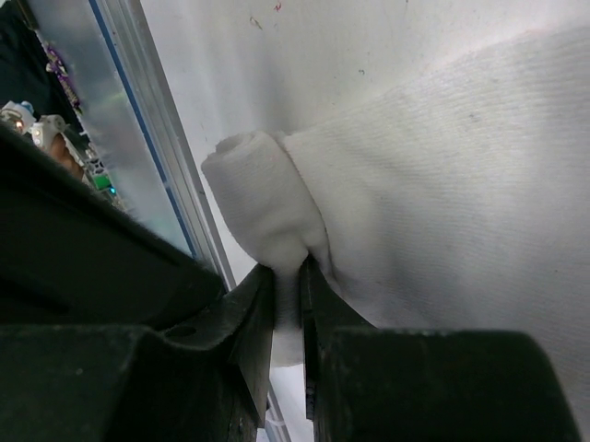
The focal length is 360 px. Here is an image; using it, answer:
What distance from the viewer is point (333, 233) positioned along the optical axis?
5.08 inches

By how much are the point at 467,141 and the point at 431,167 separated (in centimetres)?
1.2

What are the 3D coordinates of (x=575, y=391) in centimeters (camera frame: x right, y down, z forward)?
(6.4, 4.1, 8.4)

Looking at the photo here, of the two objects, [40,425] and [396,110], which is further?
[396,110]

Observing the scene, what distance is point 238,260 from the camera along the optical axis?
260 millimetres

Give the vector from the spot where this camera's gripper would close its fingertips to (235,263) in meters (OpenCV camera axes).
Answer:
(-0.044, 0.015, 0.119)

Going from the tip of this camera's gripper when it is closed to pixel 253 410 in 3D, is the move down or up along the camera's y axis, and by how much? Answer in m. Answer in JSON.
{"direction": "down", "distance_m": 0.026}

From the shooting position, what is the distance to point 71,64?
17.29 inches

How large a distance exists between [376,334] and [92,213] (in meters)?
0.073

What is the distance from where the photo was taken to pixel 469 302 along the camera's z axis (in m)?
0.099

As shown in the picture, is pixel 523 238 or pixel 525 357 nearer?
pixel 525 357

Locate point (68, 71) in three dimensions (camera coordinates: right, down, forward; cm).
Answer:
(-31.5, -19.9, 48.3)

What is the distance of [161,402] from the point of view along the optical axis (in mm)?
40

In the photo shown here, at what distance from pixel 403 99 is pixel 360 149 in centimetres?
2.2

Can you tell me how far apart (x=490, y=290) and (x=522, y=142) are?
4.0 centimetres

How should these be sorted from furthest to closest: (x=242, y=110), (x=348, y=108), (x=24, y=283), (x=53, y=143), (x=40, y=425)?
(x=53, y=143)
(x=242, y=110)
(x=348, y=108)
(x=24, y=283)
(x=40, y=425)

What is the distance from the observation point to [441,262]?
3.96 inches

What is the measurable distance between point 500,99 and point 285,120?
76 millimetres

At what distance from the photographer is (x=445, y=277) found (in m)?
0.102

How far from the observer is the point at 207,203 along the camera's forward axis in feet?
0.832

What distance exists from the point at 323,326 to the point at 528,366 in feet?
0.162

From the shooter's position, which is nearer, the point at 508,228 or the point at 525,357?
the point at 525,357

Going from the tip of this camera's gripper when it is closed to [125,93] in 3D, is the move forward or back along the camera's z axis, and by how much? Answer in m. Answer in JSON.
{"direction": "forward", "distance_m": 0.125}

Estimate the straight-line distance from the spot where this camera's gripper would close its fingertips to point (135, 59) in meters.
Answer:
0.177

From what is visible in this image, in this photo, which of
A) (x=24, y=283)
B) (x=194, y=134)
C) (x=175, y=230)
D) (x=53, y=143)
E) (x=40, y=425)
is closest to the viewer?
(x=40, y=425)

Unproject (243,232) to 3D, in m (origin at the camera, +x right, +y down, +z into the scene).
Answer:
(-0.020, 0.005, 0.127)

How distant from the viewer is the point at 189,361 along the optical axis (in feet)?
0.152
